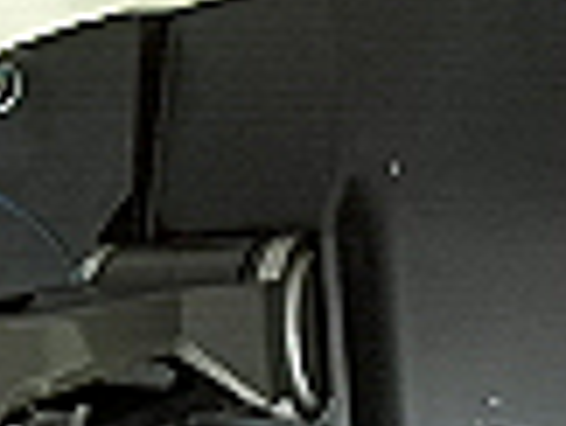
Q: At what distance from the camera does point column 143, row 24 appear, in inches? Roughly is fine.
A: 23 inches
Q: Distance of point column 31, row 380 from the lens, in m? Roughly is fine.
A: 0.23 meters
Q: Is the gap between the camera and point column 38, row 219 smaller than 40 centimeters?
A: No
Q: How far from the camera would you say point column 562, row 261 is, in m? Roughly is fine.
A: 0.42 meters
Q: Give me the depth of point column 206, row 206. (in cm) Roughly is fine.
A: 56 centimeters
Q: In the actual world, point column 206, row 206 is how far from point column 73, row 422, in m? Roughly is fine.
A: 0.40 meters
